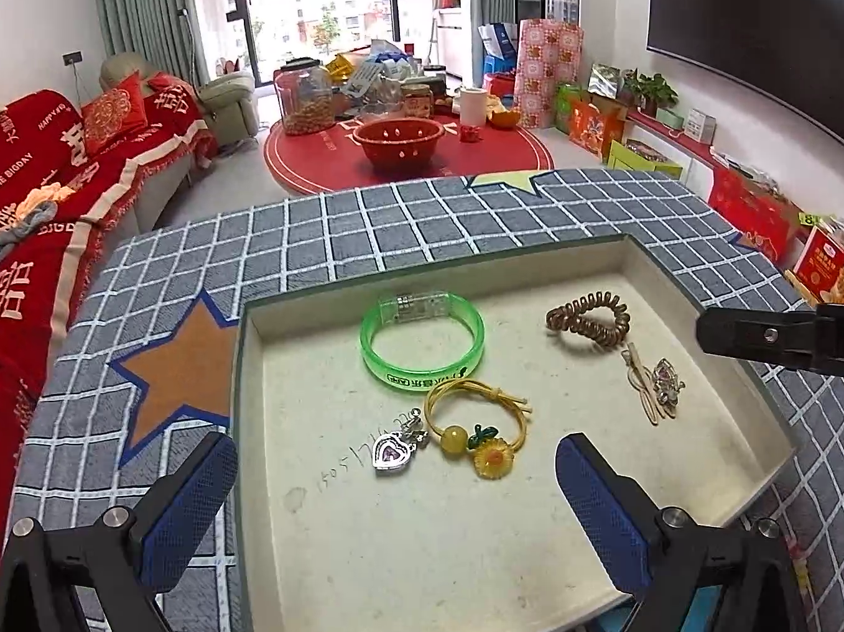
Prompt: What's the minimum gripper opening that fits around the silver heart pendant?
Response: 0.020 m

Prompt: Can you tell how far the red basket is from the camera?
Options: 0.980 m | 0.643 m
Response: 0.643 m

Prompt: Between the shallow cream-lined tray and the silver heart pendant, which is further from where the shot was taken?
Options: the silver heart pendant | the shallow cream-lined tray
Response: the silver heart pendant

